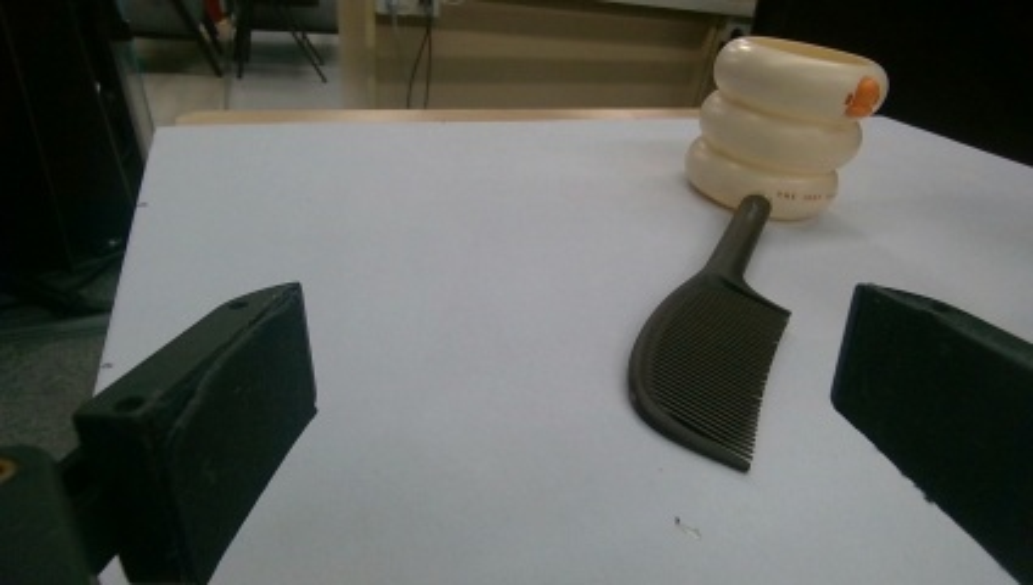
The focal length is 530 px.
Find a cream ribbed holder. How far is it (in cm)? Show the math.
Pixel: (795, 96)
Opposite edges: (705, 103), (856, 150)
Apparent span = sqrt((856 - 705)^2 + (150 - 103)^2) = 158 px
True span ≈ 9.7 cm
Depth = focal length * true span / apparent span = 530 * 9.7 / 158 = 32.5 cm
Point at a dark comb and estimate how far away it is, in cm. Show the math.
Pixel: (715, 325)
Opposite edges: (659, 308), (779, 340)
Apparent span = sqrt((779 - 659)^2 + (340 - 308)^2) = 124 px
True span ≈ 5.5 cm
Depth = focal length * true span / apparent span = 530 * 5.5 / 124 = 23.5 cm
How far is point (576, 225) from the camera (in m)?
0.32
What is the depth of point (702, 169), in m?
0.36
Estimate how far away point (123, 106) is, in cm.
125.6
